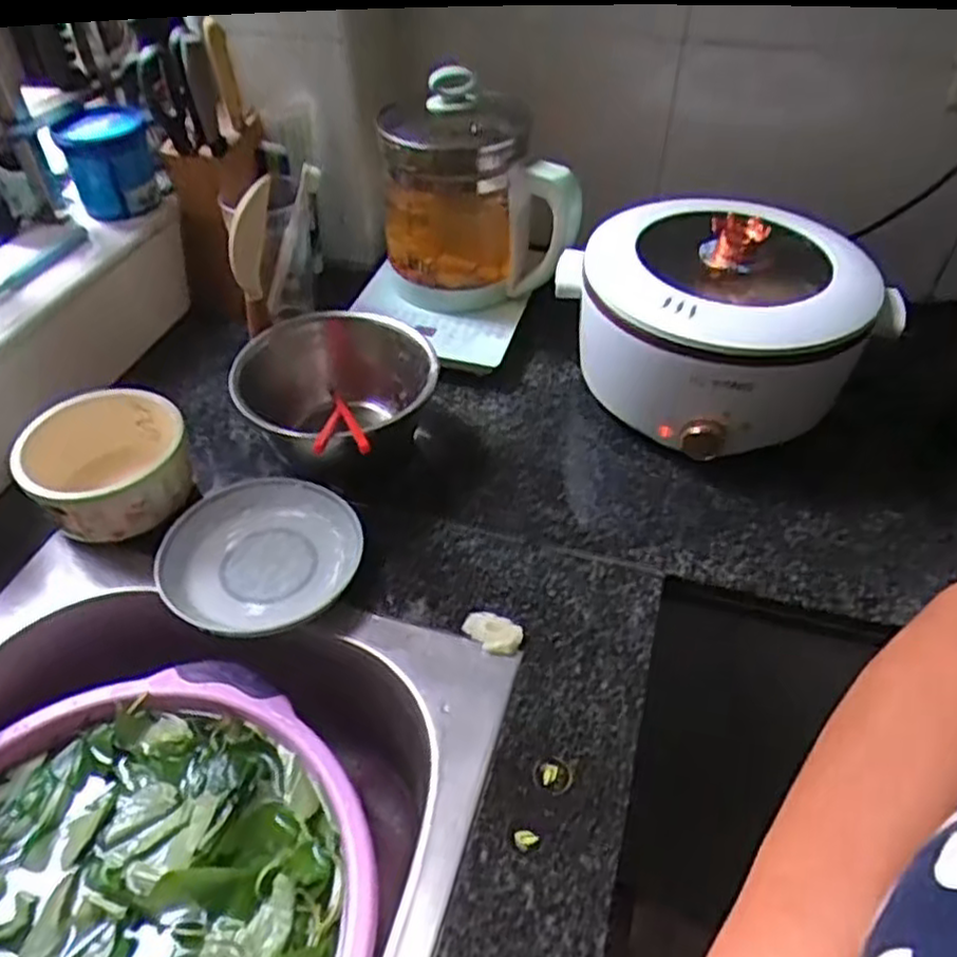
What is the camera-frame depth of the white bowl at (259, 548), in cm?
61.0
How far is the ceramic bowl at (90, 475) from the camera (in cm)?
63.4
